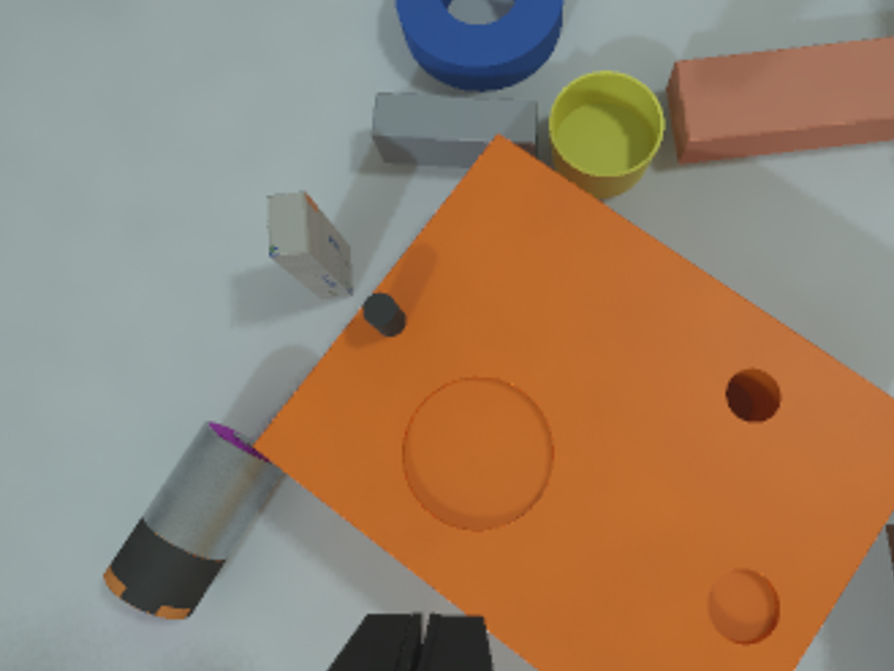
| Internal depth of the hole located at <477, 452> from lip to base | 3 mm |
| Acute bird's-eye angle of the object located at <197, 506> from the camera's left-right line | 58 degrees |
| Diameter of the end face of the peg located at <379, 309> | 10 mm |
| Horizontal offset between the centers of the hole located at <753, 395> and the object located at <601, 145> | 115 mm |
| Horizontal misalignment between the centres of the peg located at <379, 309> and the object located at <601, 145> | 111 mm |
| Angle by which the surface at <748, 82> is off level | 0 degrees |
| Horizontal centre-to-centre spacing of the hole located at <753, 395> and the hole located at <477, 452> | 88 mm |
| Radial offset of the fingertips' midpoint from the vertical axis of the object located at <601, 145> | 162 mm |
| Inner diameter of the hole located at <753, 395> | 17 mm |
